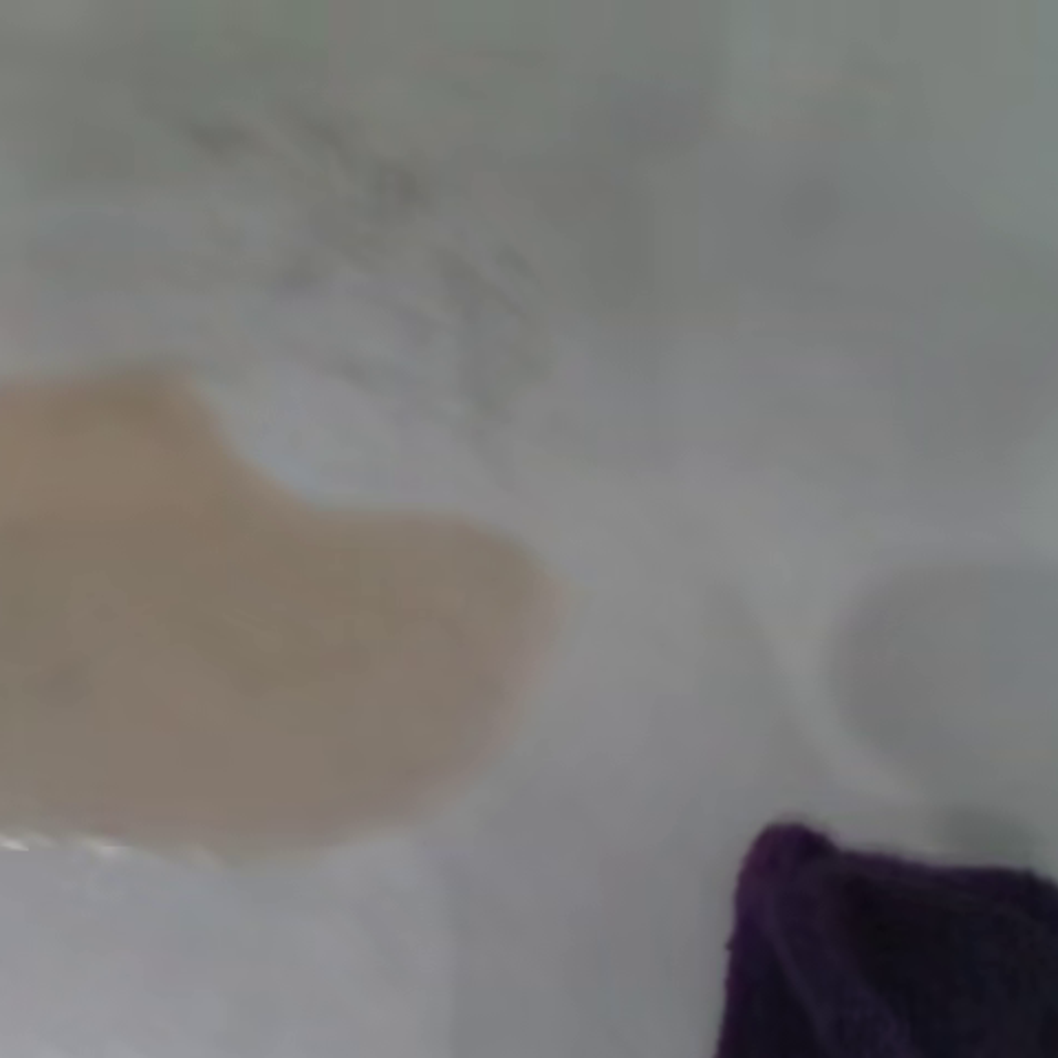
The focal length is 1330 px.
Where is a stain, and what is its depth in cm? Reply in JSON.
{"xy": [164, 620], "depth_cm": 21.3}
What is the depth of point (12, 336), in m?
0.222
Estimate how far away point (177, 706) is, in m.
0.210
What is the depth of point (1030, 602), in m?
0.225
